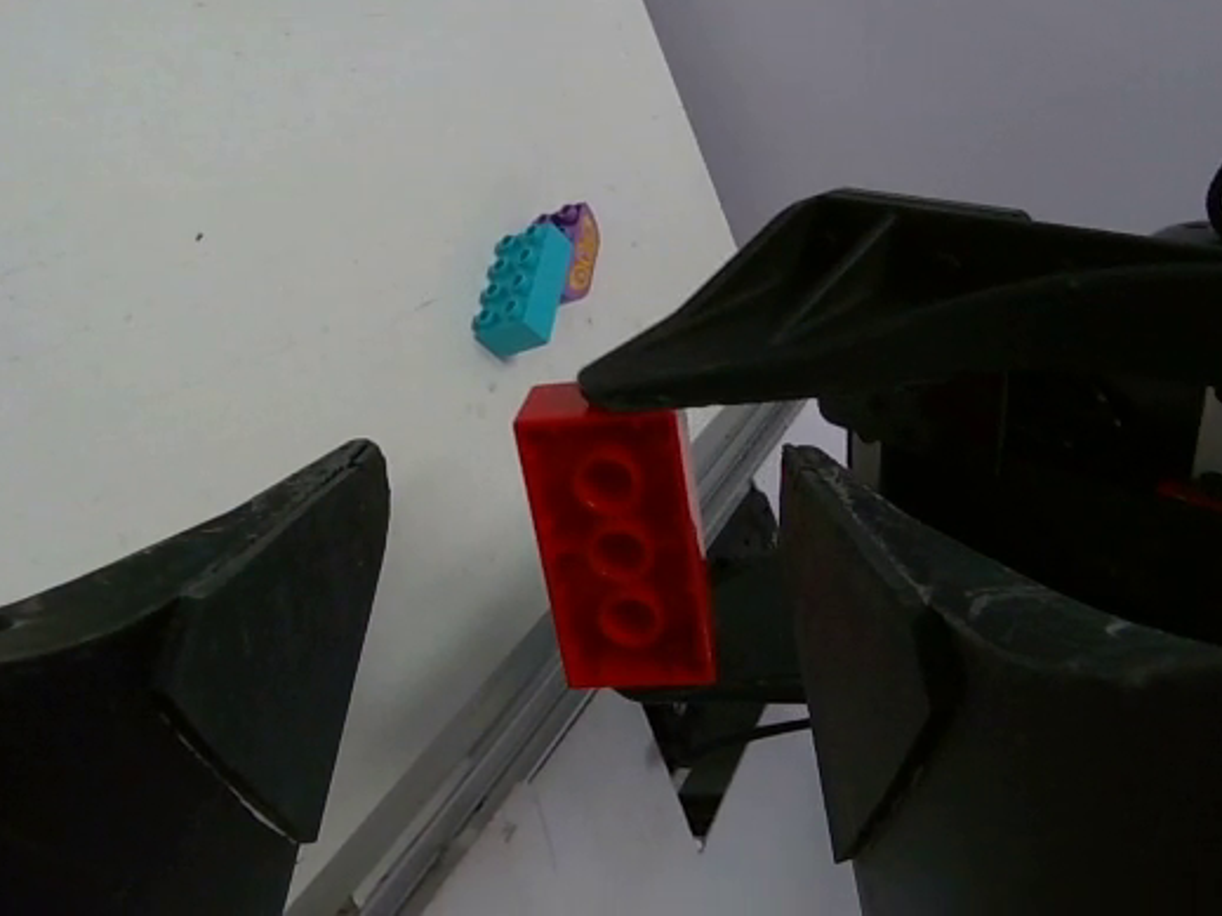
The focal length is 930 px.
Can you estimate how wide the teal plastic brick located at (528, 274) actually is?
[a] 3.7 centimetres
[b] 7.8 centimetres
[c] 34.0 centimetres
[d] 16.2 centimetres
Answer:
[a]
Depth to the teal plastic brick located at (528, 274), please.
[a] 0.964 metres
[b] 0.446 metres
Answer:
[b]
